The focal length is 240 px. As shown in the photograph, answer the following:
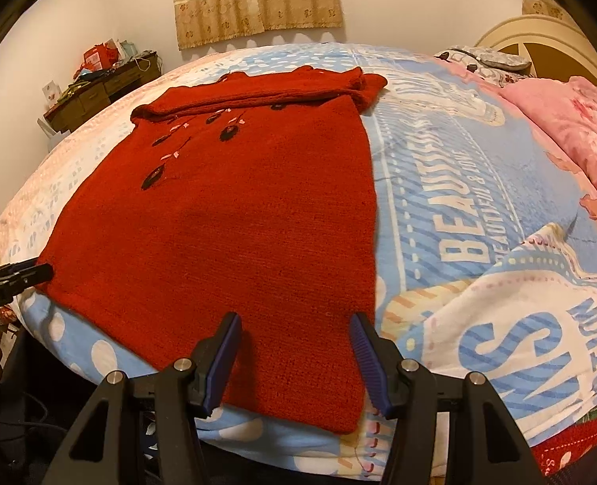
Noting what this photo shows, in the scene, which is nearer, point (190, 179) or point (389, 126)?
point (190, 179)

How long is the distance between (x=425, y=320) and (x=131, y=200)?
0.24 meters

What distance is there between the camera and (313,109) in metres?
0.24

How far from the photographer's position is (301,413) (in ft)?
0.31

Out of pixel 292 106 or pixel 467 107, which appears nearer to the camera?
pixel 292 106

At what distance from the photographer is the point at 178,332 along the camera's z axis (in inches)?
4.65

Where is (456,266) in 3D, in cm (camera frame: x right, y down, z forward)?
(10.2, 1.4, 13.3)

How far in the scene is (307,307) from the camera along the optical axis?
122 millimetres

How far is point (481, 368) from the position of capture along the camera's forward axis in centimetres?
9.7

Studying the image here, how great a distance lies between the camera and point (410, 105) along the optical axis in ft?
0.94

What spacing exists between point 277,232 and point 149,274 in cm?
8.8

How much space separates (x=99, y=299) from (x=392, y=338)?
0.19 m

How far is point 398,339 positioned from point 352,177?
11.2cm

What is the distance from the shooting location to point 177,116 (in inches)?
11.71

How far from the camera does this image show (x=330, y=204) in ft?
0.51

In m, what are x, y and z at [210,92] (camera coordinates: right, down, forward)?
(-0.140, -0.247, 0.326)

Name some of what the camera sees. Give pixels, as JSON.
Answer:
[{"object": "cluttered wooden desk", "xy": [98, 89]}]
